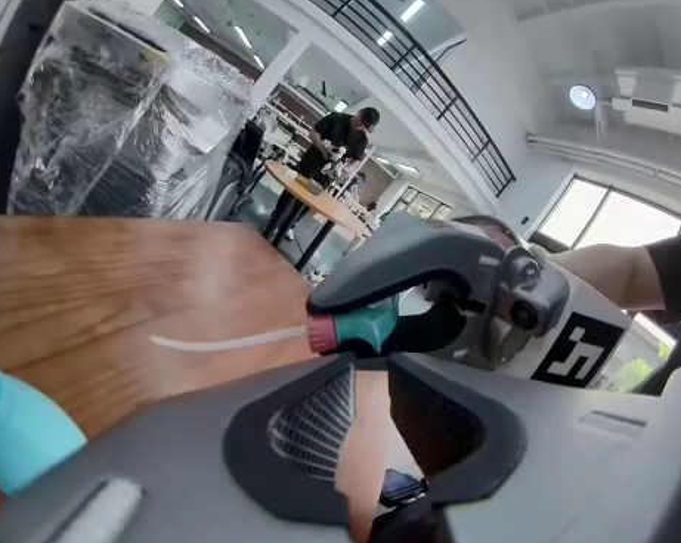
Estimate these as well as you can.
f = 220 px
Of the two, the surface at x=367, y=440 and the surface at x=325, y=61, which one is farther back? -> the surface at x=325, y=61
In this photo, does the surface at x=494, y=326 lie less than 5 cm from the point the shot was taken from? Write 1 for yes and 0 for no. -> 0
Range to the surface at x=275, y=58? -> about 243 cm
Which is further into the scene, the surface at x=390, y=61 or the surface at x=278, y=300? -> the surface at x=390, y=61
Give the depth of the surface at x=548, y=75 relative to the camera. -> about 232 cm
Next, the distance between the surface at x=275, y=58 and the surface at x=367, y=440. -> about 414 cm
